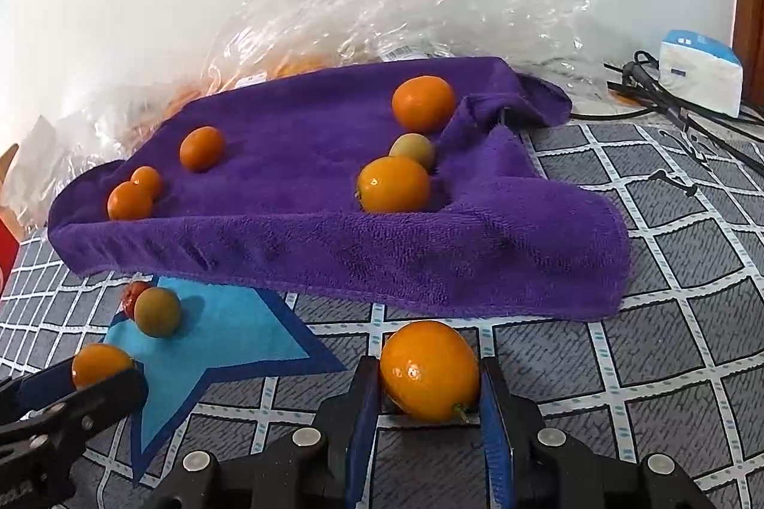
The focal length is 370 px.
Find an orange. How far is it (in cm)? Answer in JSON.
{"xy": [429, 367], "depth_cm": 10.3}
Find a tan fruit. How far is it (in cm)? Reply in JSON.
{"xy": [409, 145], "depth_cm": 19.1}
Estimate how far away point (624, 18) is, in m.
0.328
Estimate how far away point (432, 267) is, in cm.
13.4
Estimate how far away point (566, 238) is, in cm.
12.2
